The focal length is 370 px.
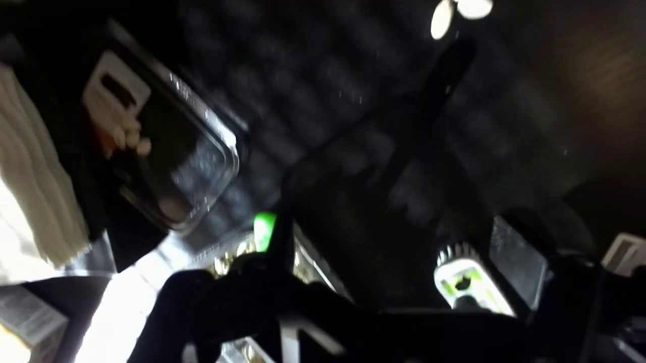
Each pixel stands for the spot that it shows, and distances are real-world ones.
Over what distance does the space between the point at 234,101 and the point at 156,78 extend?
0.076m

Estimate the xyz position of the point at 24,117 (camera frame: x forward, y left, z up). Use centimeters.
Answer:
(29.7, 24.1, 5.4)

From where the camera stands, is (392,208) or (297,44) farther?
(392,208)

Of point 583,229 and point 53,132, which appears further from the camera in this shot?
point 53,132

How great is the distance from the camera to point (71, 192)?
0.329 metres

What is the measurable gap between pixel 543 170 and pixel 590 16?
0.345 feet

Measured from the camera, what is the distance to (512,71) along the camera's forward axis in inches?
10.16

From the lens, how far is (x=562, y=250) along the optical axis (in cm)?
29.3

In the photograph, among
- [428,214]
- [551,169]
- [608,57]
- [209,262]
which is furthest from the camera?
[209,262]

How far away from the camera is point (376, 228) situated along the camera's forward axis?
0.326 metres

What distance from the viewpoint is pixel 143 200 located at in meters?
0.378

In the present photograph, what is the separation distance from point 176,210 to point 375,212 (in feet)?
0.654

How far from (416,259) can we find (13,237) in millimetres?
345

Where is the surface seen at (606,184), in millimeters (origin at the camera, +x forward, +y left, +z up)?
(268, -203, 0)

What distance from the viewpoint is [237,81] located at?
0.311m

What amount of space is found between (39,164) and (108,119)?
2.84 inches

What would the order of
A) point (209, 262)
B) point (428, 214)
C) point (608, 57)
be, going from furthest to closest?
1. point (209, 262)
2. point (428, 214)
3. point (608, 57)

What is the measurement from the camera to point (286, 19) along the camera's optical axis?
283mm

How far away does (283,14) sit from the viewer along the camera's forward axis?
0.283 metres

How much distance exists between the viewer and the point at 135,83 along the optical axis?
336 mm

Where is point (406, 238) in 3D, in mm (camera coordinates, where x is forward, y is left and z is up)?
(322, -70, -47)

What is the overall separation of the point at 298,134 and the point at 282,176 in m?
0.042

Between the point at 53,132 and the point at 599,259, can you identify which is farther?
the point at 53,132
